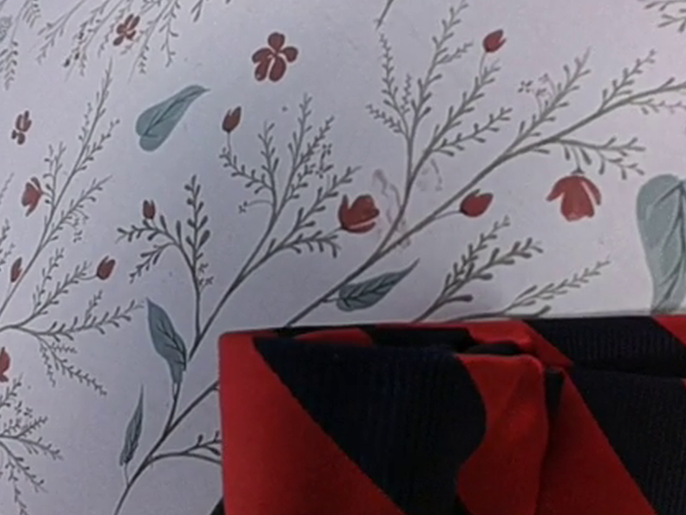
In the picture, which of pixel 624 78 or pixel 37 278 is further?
pixel 37 278

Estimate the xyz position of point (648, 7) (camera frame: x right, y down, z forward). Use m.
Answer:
(0.079, -0.063, 0.119)

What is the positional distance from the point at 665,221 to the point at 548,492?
0.065 meters

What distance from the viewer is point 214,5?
18.3 centimetres

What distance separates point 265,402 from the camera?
69 millimetres

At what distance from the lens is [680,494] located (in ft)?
0.292

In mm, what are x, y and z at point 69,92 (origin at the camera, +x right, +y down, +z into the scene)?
(-117, -69, 214)

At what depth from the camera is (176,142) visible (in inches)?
7.05

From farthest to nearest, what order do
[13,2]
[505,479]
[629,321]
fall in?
[13,2]
[629,321]
[505,479]

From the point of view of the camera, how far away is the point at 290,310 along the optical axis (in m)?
0.151

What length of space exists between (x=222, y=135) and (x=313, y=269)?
55 mm

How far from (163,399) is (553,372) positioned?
0.383 ft

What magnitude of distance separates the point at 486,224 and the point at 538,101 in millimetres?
34

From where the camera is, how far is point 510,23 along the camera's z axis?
13.5 cm

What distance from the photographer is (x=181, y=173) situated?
6.92 inches

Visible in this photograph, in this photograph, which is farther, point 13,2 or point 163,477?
point 13,2

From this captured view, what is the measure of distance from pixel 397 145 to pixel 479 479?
89 millimetres

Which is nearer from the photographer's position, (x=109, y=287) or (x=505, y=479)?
(x=505, y=479)

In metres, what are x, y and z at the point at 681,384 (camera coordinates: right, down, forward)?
(0.065, 0.025, 0.094)

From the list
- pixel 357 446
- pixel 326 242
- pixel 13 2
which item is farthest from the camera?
pixel 13 2

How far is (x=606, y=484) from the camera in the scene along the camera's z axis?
0.322 feet

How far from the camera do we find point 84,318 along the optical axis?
0.187 meters

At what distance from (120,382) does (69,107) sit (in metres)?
0.118
